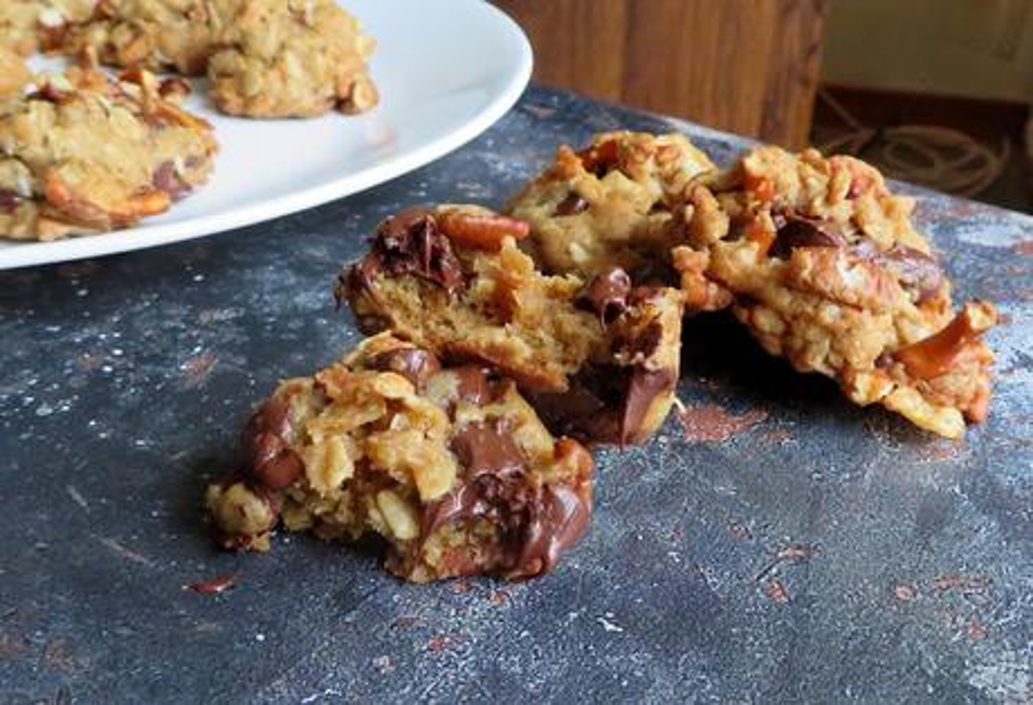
1. For the log: distance between the spot at x=41, y=578 and the cookie at x=409, y=470 (cm)? Digits only.
6.4
2. Measure how far the spot at x=775, y=598 and the spot at x=477, y=286 are from each other. Use cm. Digits only.
8.0
3. What's the camera's distance to the cookie at x=409, y=470 (cm)? Digits only.
34.0
4. Estimate the distance between the camera and the spot at x=477, y=286. Use cm. Digits only.
37.7
5. i need the depth for the spot at x=701, y=288
Use cm. Digits only.
37.9
